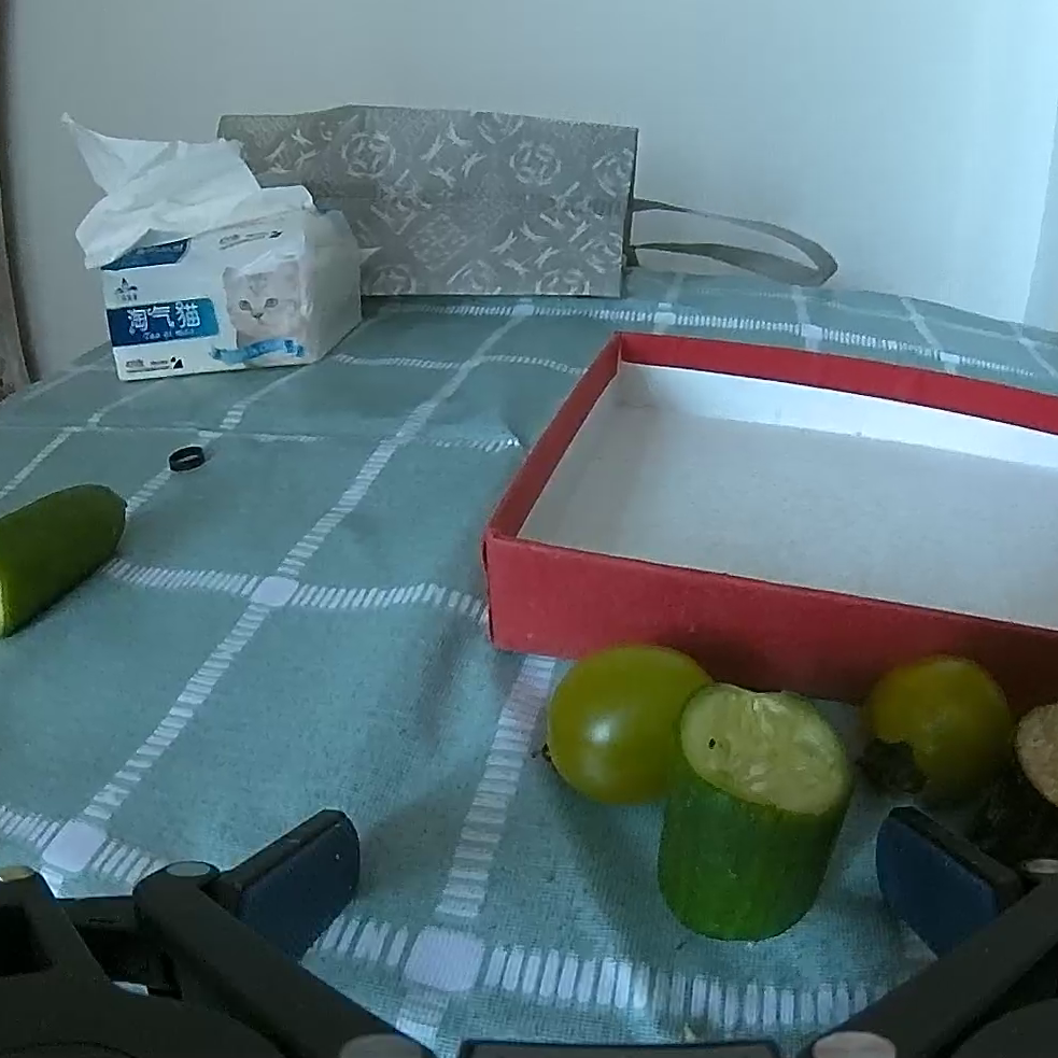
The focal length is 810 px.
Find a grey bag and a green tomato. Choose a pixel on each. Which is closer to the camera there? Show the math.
Grey bag: at (463, 202), depth ≈ 46.1 cm
Green tomato: at (618, 703), depth ≈ 15.5 cm
Compare the depths: 15.5 < 46.1
Closer to the camera: green tomato
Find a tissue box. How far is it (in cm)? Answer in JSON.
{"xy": [253, 294], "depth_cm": 36.5}
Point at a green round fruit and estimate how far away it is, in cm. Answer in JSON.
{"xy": [941, 707], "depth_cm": 15.9}
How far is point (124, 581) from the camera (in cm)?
23.0
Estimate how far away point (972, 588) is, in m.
0.245
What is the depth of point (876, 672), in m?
0.188
